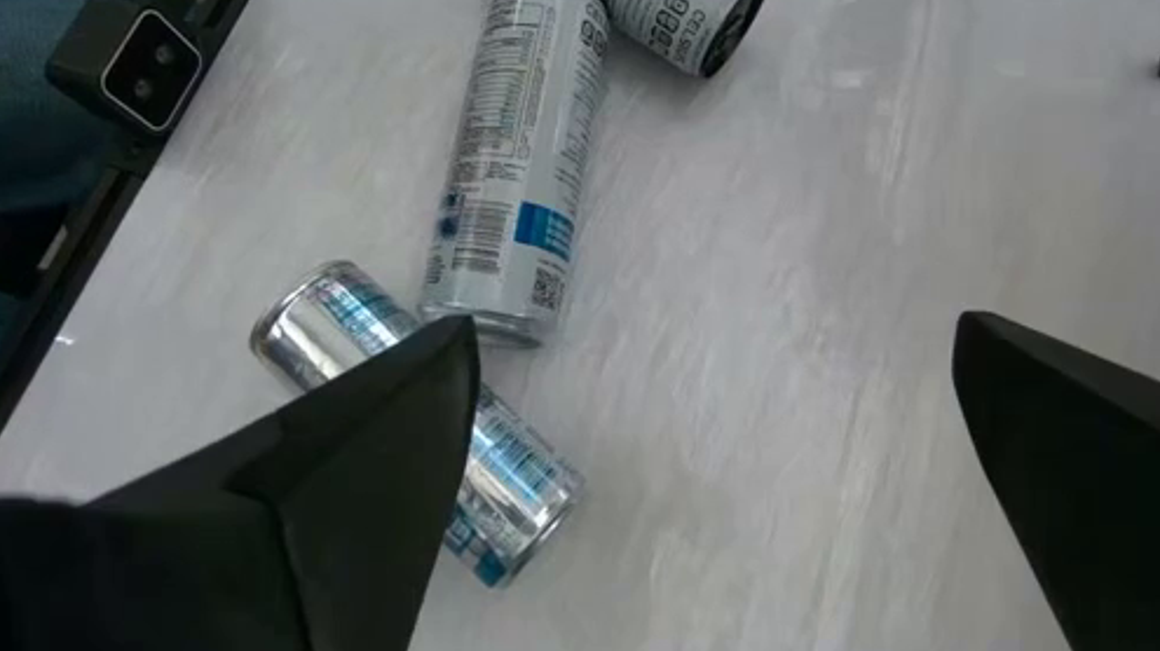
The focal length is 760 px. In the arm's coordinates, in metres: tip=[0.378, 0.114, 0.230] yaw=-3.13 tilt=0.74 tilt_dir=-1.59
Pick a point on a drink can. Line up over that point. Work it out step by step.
Drink can: at (333, 321)
Where the gripper would land: (647, 479)
Error right in the picture ~ -0.123 m
Error up in the picture ~ 0.054 m
Picture right, in the arm's axes = (cos(yaw), sin(yaw)) = (cos(-3.13), sin(-3.13)) = (-1.000, -0.012)
Picture up, in the arm's axes = (-sin(yaw), cos(yaw)) = (0.012, -1.000)
Move = error right * picture right + error up * picture up = -0.123 * (-1.000, -0.012) + 0.054 * (0.012, -1.000) = (0.124, -0.053) m
New position = tip + move = (0.378, 0.114) + (0.124, -0.053) = (0.502, 0.061) m
Distance to move = sqrt(0.124**2 + (-0.053)**2) = 0.135 m
Lined up already (within 0.02 m)? 0.135 >= 0.02, so no
